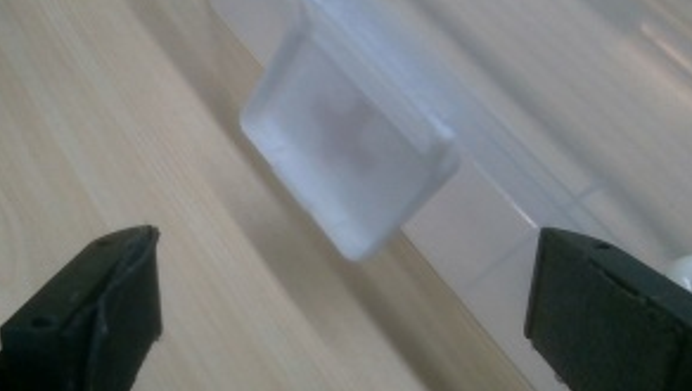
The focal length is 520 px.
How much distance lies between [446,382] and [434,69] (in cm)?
14.8

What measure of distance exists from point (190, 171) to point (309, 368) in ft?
0.336

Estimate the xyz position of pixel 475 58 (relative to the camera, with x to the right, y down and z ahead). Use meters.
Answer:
(0.064, -0.068, 0.268)

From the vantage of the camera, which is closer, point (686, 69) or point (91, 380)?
point (91, 380)

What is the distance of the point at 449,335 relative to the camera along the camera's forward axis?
0.698 ft

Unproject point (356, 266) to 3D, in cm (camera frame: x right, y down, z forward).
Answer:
(0.4, 3.1, 22.1)

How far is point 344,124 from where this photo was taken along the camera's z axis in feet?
0.544

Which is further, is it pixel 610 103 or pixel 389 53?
pixel 610 103

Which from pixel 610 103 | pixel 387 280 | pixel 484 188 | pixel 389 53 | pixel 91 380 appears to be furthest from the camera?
pixel 610 103

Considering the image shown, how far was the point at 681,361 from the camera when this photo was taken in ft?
0.226

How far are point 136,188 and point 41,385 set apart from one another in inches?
7.04

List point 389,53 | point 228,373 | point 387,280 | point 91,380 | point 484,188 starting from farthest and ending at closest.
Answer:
point 484,188
point 387,280
point 228,373
point 389,53
point 91,380

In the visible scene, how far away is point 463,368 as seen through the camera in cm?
20.8

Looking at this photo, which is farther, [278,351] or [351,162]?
[278,351]

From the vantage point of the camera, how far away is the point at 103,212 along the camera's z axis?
0.726 ft

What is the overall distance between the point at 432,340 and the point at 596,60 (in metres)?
0.166

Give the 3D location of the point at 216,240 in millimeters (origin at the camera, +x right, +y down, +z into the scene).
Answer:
(-57, 20, 220)

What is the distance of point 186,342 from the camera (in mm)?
203

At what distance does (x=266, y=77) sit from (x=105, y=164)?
10.3 centimetres

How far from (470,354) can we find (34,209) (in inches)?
7.83

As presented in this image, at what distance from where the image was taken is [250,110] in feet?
0.598

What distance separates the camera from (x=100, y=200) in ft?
0.732

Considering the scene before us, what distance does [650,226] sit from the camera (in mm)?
239
